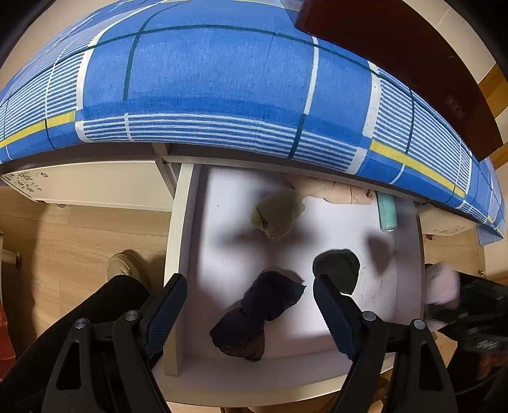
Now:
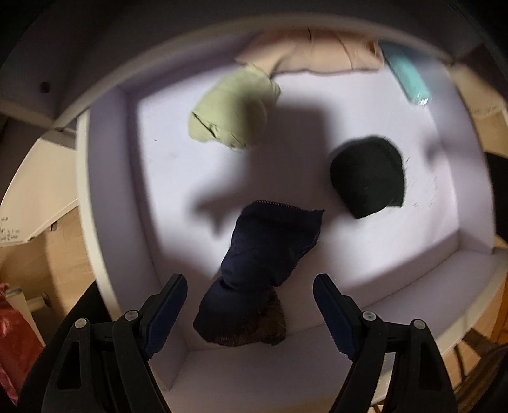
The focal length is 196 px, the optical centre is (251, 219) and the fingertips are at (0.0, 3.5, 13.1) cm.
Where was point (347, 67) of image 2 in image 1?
[348, 202]
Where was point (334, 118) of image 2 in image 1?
[328, 233]
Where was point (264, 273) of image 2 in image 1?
[266, 311]
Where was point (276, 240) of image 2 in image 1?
[276, 296]
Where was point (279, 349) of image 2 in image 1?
[256, 365]
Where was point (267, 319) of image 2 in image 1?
[253, 344]
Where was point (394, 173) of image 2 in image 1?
[351, 275]
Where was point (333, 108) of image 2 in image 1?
[330, 227]
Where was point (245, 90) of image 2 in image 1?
[289, 205]
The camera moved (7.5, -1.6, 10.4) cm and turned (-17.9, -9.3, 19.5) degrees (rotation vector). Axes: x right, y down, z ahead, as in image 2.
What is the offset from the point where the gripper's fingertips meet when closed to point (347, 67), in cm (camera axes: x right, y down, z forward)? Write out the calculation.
Match in image 1: (348, 202)
Lens distortion: too large to triangulate
Depth ≈ 15.2 cm
Right of the camera ≈ 10.9 cm
Down from the camera ≈ -17.3 cm
From the fingertips = (right, down, depth) − fingertips = (10.9, -17.3, 15.2) − (0.0, 3.5, 13.1) = (10.9, -20.8, 2.1) cm
Between the fingers? no
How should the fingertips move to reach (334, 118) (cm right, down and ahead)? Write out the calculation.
Match in image 1: (328, 233)
Lens distortion: too large to triangulate
Depth ≈ 15.8 cm
Right of the camera ≈ 7.9 cm
Down from the camera ≈ -9.7 cm
From the fingertips = (right, down, depth) − fingertips = (7.9, -9.7, 15.8) − (0.0, 3.5, 13.1) = (7.9, -13.2, 2.7) cm
Between the fingers? no
